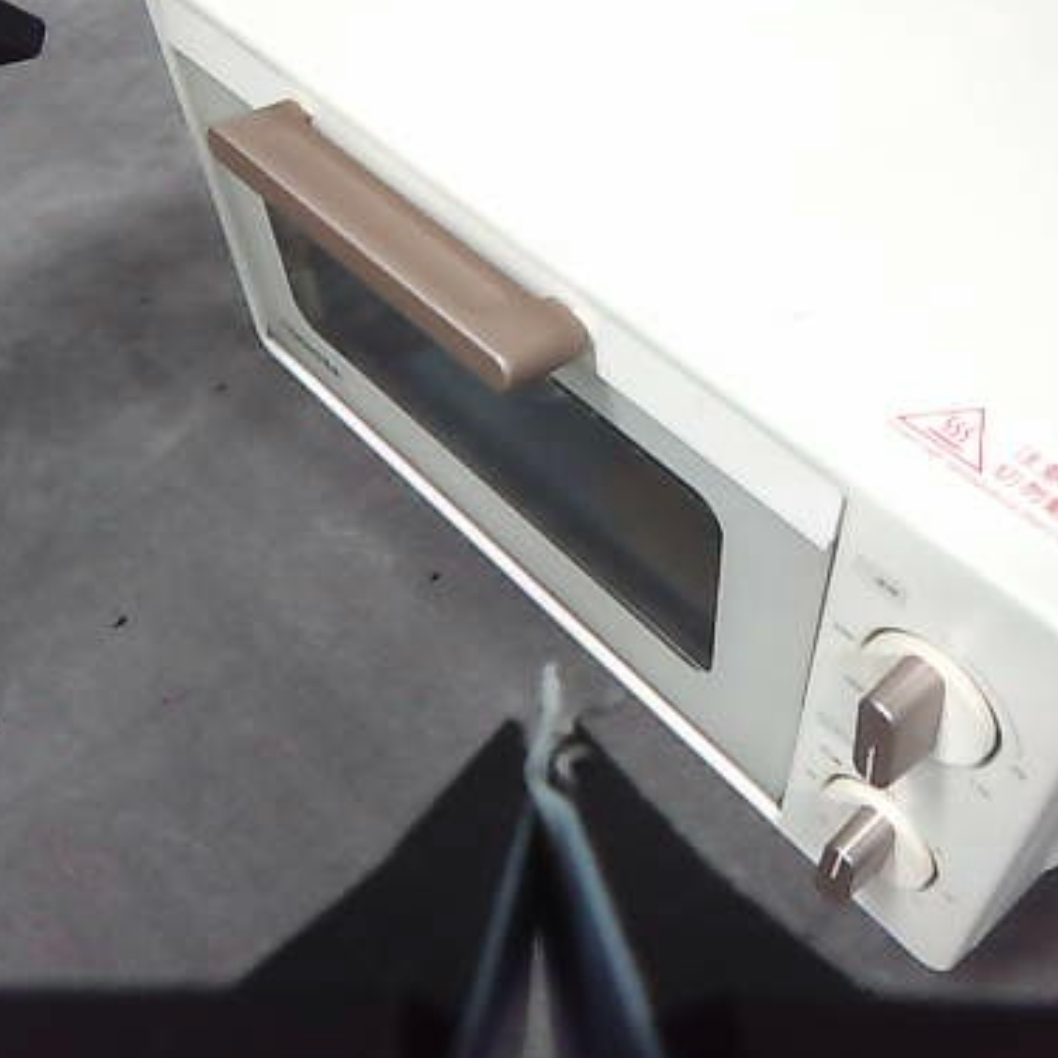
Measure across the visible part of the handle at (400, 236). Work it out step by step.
Physical size ≈ 2.5 cm
Edge pixels: (366, 283), (420, 211)
Apparent size = √((420 − 366)² + (283 − 211)²) = 90 px
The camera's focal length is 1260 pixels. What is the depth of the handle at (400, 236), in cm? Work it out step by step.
Depth = focal length × physical size ÷ apparent size = 1260 × 2.5 ÷ 90 = 35.0 cm
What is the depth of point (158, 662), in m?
0.481
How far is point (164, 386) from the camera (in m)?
0.572
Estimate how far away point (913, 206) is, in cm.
31.4
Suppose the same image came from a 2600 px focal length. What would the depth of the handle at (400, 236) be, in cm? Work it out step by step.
Depth = focal length × physical size ÷ apparent size = 2600 × 2.5 ÷ 90 = 72.2 cm
